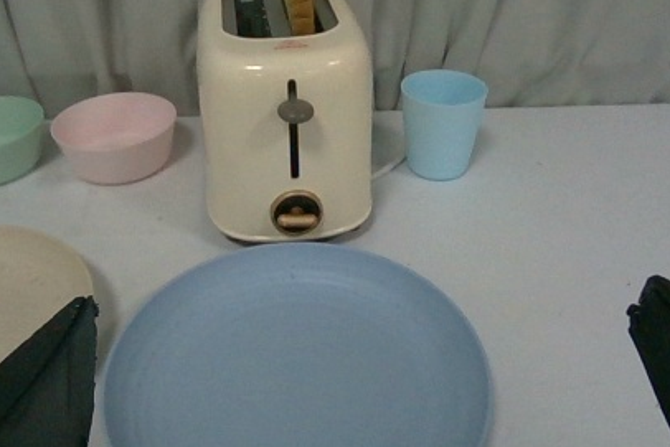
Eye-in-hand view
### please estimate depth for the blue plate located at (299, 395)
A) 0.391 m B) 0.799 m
A

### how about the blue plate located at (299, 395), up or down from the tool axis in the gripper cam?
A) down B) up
A

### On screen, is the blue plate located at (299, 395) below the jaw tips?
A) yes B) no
A

